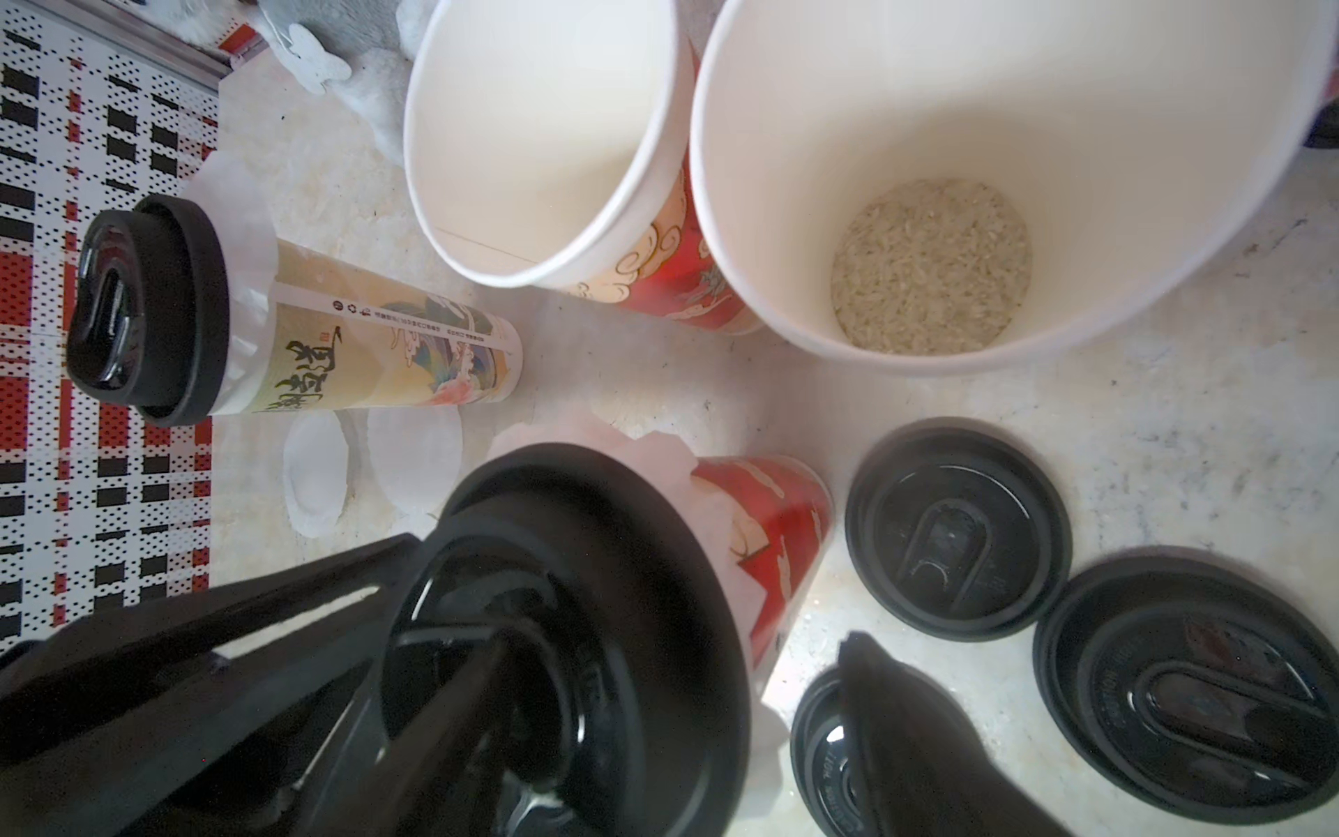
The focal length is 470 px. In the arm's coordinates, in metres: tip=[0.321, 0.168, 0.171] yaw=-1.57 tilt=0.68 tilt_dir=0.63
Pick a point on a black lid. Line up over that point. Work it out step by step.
Black lid: pixel (955, 513)
Where the gripper would land: (677, 678)
Gap right in the picture ≈ 0.063 m
Gap up in the picture ≈ 0.018 m
Picture right, in the arm's axes = (cos(yaw), sin(yaw)) = (cos(-1.57), sin(-1.57)) = (0.001, -1.000)
Picture up, in the arm's axes = (-sin(yaw), cos(yaw)) = (1.000, 0.001)
Move = gap right · picture right + gap up · picture up = 0.063 · (0.001, -1.000) + 0.018 · (1.000, 0.001) = (0.018, -0.063) m
New position = tip + move = (0.321, 0.168) + (0.018, -0.063) = (0.339, 0.105) m
Length of the move = √(0.018² + (-0.063)²) = 0.066 m
Lined up to begin with (within 0.02 m)? 0.066 ≥ 0.02, so no
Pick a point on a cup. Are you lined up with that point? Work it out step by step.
Cup: pixel (551, 91)
Where the gripper would land: (677, 678)
Gap right in the picture ≈ -0.063 m
Gap up in the picture ≈ 0.156 m
Picture right, in the arm's axes = (cos(yaw), sin(yaw)) = (cos(-1.57), sin(-1.57)) = (0.001, -1.000)
Picture up, in the arm's axes = (-sin(yaw), cos(yaw)) = (1.000, 0.001)
Move = gap right · picture right + gap up · picture up = -0.063 · (0.001, -1.000) + 0.156 · (1.000, 0.001) = (0.156, 0.063) m
New position = tip + move = (0.321, 0.168) + (0.156, 0.063) = (0.477, 0.231) m
Length of the move = √(0.156² + 0.063²) = 0.168 m
Lined up (within 0.02 m)? 0.168 ≥ 0.02, so no
